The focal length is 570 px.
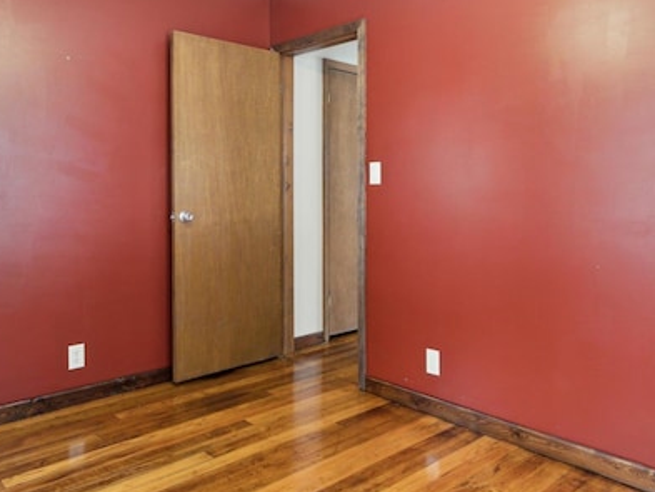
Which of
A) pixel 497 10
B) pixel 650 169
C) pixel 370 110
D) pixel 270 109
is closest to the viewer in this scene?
pixel 650 169

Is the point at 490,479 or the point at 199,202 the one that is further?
the point at 199,202

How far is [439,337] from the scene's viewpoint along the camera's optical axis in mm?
2887

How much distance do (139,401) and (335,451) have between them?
1257mm

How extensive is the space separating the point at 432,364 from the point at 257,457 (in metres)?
1.00

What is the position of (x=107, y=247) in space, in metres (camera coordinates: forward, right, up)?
(3.22, -1.23, -0.01)

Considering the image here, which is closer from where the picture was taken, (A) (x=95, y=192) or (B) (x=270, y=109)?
(A) (x=95, y=192)

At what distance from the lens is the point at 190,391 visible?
10.9 feet

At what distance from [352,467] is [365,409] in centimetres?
65

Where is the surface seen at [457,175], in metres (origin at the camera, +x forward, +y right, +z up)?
(2.74, 0.64, 0.34)

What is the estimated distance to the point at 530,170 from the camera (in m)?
2.45

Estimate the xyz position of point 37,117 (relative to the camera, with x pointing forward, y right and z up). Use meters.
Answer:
(2.93, -1.48, 0.66)

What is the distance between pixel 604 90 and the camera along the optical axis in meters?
2.20

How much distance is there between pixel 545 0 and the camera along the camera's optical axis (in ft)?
7.73

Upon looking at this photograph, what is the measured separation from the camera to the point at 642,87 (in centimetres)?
209

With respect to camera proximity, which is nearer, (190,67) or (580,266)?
(580,266)

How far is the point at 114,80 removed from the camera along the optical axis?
3.18 metres

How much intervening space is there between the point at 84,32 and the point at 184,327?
174cm

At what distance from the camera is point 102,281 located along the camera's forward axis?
3209 mm

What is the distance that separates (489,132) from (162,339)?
7.35 ft

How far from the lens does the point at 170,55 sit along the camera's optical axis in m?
3.31

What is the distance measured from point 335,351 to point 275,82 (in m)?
1.93

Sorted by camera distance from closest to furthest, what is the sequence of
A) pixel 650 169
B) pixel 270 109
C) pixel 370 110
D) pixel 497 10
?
pixel 650 169 < pixel 497 10 < pixel 370 110 < pixel 270 109
